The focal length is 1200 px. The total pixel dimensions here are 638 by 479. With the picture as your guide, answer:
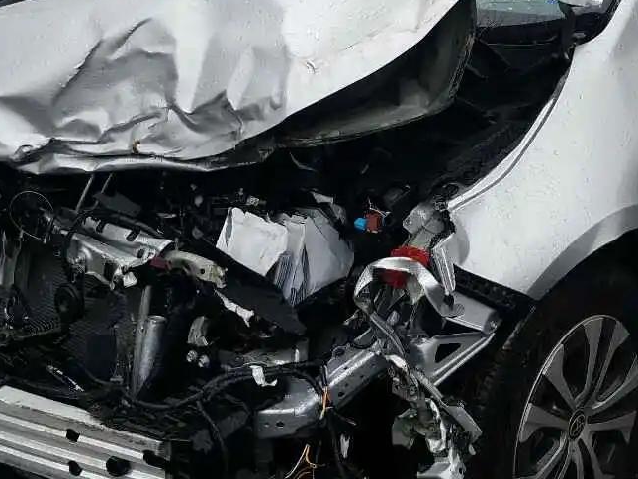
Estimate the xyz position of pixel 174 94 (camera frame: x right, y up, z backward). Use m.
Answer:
(-0.31, 0.31, -2.55)

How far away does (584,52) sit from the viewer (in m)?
2.72

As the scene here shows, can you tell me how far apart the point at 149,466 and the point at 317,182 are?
0.70m

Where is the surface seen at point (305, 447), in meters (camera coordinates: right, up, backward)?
(-0.02, -0.39, -2.32)

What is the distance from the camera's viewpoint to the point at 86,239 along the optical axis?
2516mm

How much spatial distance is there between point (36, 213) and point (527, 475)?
120cm

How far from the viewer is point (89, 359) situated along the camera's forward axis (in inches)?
104

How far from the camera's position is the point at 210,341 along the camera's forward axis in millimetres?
2425

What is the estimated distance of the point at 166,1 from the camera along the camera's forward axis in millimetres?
2785

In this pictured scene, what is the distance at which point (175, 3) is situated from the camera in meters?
2.76

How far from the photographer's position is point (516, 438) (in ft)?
8.27

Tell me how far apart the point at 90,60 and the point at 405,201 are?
0.78 meters

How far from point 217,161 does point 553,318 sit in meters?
0.77

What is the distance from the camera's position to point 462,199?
242cm

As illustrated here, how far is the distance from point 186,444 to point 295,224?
51 centimetres

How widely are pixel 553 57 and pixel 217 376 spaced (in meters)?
1.06

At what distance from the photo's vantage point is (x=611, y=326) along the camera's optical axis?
2686 mm

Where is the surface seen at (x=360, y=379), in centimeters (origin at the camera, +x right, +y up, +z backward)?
(8, -26, -228)
